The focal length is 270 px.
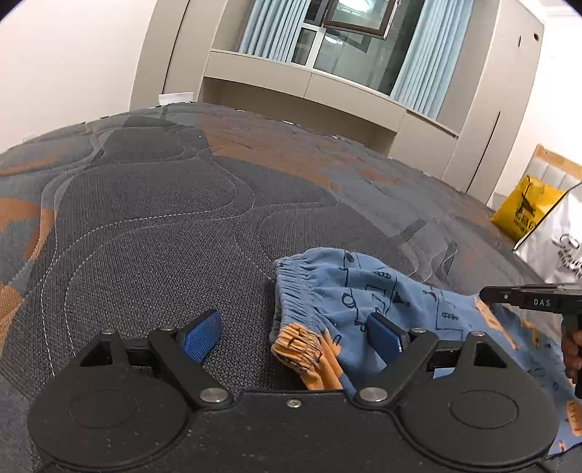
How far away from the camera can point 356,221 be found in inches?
15.06

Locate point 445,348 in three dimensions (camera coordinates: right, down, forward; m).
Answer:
(0.056, 0.036, 0.087)

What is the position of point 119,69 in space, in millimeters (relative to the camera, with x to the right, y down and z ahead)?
(-1181, -1217, 1211)

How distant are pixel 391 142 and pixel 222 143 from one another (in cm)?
151.1

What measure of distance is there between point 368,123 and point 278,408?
2.08 meters

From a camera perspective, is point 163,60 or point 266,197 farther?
point 163,60

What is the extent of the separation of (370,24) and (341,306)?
247.8cm

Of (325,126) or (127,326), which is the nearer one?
(127,326)

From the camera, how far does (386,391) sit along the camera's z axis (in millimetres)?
60

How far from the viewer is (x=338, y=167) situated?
2.126 ft

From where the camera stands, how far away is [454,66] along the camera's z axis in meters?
1.65

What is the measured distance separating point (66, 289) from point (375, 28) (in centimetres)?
242.7

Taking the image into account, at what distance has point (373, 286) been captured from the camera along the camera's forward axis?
0.640ft

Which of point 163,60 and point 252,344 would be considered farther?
point 163,60

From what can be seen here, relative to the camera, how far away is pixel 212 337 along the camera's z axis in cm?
13.6

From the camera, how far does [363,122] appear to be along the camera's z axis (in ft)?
5.89

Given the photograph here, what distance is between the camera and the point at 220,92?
1.74 metres

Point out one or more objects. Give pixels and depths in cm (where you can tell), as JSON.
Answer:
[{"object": "yellow bag", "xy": [523, 209], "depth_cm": 69.2}, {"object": "white bag", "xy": [560, 247]}]
